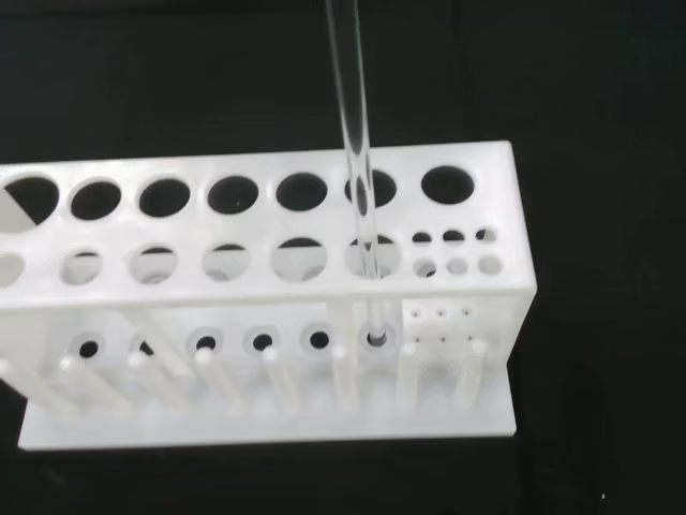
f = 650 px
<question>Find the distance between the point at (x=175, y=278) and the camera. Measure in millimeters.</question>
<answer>Approximately 251 mm</answer>
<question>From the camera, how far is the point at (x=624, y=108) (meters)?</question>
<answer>Approximately 0.397 m</answer>
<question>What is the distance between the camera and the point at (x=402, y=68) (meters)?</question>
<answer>Approximately 0.425 m</answer>
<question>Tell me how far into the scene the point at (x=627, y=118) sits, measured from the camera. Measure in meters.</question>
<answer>Approximately 0.393 m</answer>
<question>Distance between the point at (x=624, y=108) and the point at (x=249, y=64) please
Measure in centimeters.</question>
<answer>Approximately 23.7 cm</answer>
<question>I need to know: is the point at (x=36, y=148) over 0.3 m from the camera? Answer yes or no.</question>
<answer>Yes</answer>
